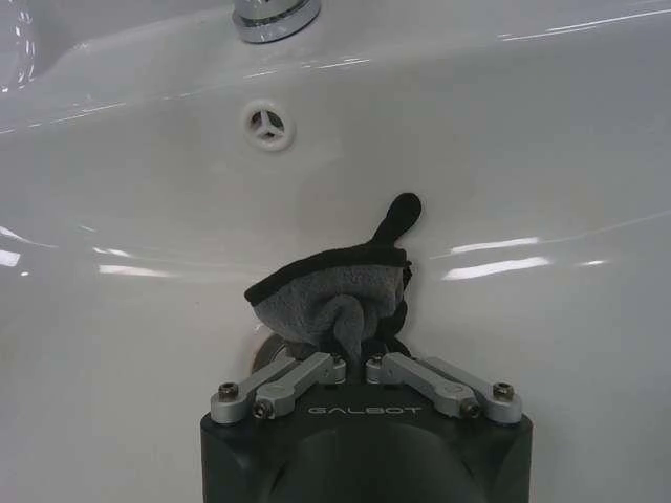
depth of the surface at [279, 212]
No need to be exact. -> 24 cm.
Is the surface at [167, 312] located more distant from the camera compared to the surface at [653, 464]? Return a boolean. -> True
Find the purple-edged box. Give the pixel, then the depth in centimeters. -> Not in the image.
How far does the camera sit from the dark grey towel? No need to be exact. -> 18 cm.
